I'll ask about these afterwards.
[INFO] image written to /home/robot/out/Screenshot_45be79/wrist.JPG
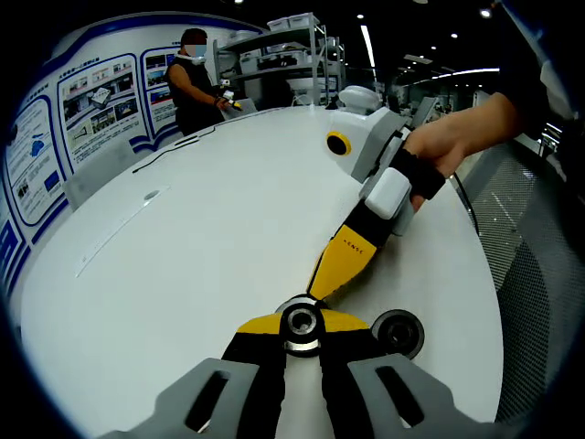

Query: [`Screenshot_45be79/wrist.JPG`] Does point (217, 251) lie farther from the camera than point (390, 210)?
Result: yes
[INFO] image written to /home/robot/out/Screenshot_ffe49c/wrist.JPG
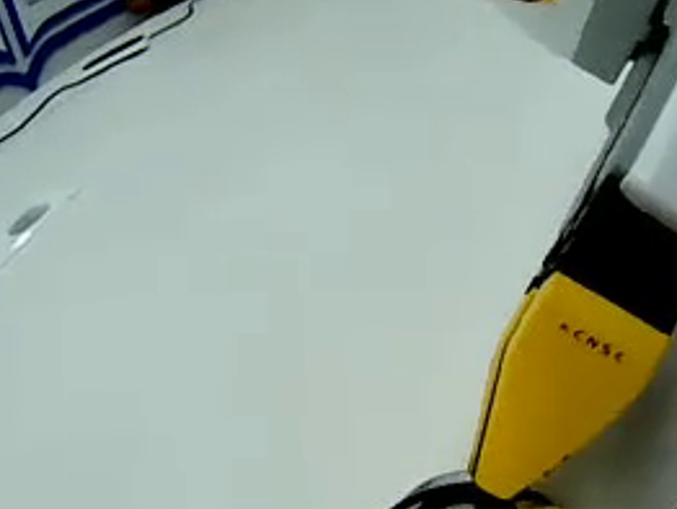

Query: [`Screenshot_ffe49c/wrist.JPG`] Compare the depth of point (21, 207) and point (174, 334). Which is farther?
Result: point (21, 207)
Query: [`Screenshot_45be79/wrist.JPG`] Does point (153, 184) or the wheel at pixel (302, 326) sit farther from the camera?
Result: point (153, 184)
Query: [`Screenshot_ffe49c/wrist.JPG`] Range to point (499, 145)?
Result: 0.276 m
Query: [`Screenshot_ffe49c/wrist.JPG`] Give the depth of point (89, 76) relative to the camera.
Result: 0.774 m
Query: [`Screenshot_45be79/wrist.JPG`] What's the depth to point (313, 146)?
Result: 0.452 m
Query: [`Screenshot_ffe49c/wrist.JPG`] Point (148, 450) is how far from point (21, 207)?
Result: 0.338 m
